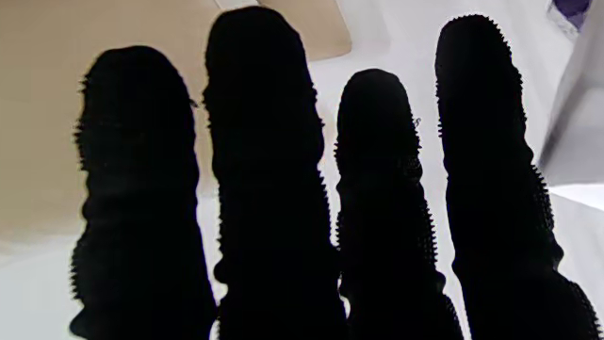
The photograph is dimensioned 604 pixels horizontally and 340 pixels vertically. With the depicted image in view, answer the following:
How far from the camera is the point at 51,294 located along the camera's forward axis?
0.366m

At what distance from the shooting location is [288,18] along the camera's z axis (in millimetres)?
474

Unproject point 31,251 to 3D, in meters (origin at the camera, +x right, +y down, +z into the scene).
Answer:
(-0.170, 0.050, 0.366)

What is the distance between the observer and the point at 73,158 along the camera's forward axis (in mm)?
386

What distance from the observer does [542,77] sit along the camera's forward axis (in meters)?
0.588

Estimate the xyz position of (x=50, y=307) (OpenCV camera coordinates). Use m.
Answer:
(-0.156, 0.084, 0.364)

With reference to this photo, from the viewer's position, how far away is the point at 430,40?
0.532 metres

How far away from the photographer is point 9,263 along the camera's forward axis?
1.186 ft

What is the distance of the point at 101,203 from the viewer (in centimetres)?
9.4

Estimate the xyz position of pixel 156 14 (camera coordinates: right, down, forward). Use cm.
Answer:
(-11.8, -12.9, 43.0)

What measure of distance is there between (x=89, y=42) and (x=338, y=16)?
22.2cm

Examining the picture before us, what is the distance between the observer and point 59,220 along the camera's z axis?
1.230 feet

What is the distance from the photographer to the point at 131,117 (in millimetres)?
95

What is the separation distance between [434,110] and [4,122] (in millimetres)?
365
